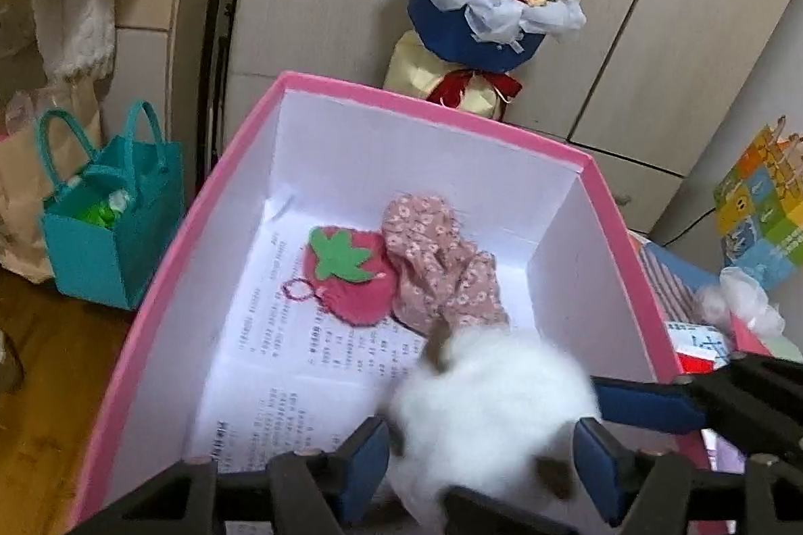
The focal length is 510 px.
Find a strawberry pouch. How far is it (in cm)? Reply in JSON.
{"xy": [347, 283], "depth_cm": 27.9}
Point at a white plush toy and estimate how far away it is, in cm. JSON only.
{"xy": [492, 408], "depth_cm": 15.4}
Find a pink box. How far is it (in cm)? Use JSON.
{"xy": [154, 313], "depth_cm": 14.3}
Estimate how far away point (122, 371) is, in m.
0.121
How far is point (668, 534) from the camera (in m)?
0.067
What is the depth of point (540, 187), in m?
0.334
